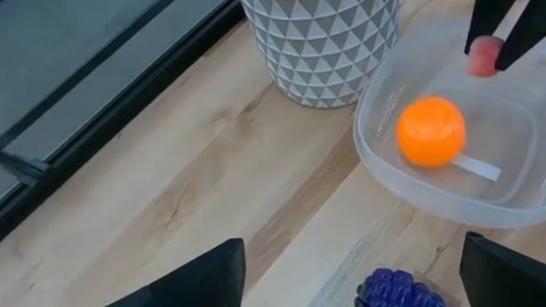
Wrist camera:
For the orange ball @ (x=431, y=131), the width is 51 millimeters.
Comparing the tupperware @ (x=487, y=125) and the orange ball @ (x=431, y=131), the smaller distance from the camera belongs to the orange ball.
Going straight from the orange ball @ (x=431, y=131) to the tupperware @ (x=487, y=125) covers 79 millimeters.
